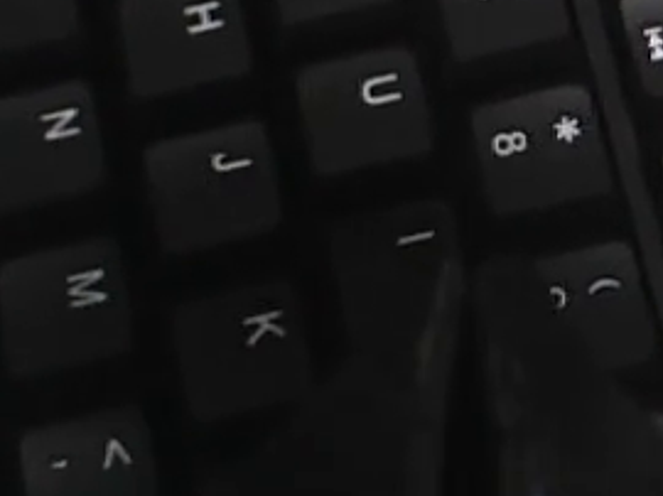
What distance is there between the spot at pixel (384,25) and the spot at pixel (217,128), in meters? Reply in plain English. Approximately 0.023 m.
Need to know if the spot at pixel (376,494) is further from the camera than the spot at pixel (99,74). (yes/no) no
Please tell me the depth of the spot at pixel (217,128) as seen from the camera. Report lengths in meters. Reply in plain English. 0.144 m from the camera.
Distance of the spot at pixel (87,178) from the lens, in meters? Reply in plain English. Looks like 0.146 m.
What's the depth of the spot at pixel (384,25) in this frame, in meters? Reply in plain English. 0.144 m from the camera.
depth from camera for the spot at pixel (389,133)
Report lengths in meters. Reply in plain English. The spot at pixel (389,133) sits about 0.142 m away.
